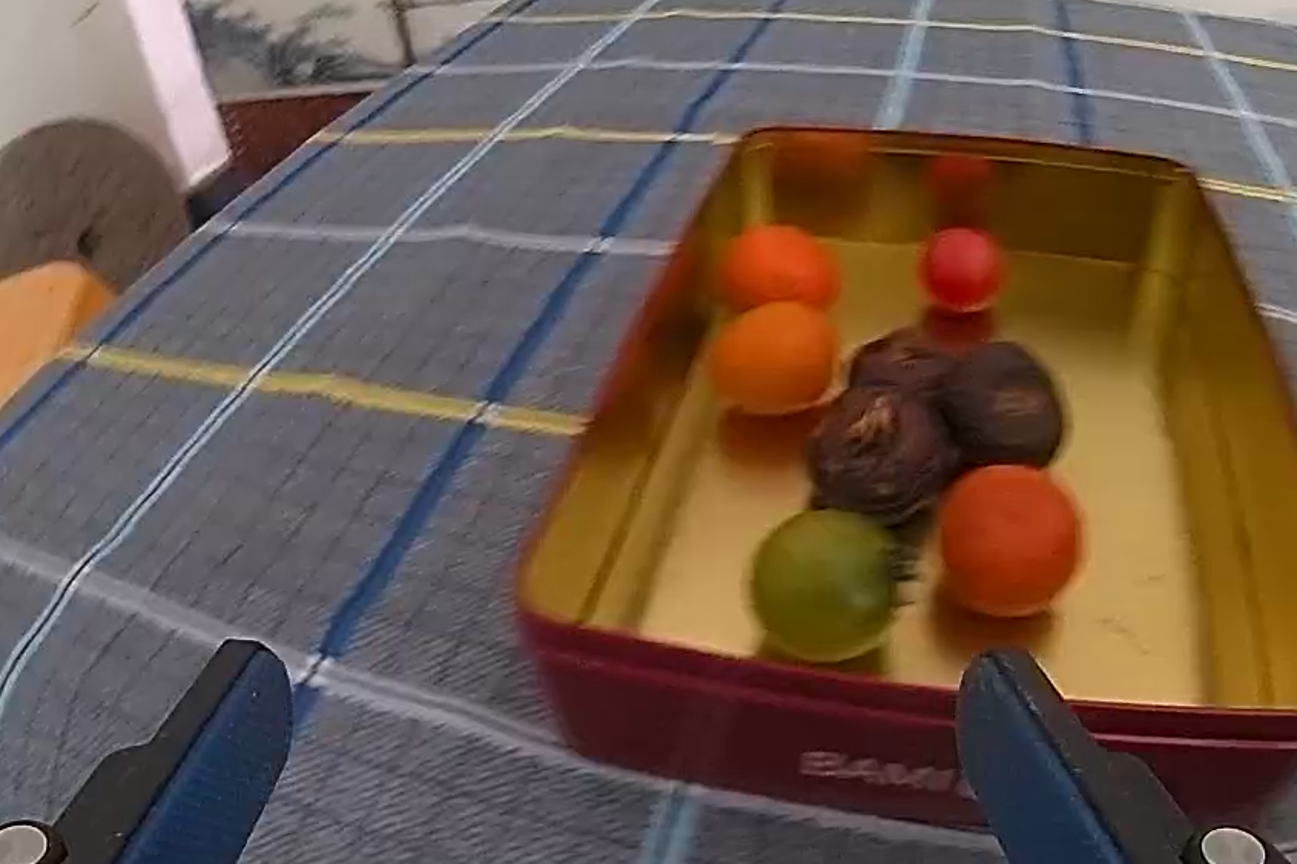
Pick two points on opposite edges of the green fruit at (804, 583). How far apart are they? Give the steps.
Actual size ≈ 3.4 cm
Opposite edges: (749, 578), (897, 593)
Size in pixels = sqrt((897 - 749)^2 + (593 - 578)^2) = 149 px
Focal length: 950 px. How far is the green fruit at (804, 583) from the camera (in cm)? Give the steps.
Distance = focal length * actual size / size in pixels = 950 * 3.4 / 149 = 21.7 cm
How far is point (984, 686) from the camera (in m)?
0.098
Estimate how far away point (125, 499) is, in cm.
30.2
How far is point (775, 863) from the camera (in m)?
0.181
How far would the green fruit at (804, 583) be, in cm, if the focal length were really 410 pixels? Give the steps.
Distance = focal length * actual size / size in pixels = 410 * 3.4 / 149 = 9.4 cm
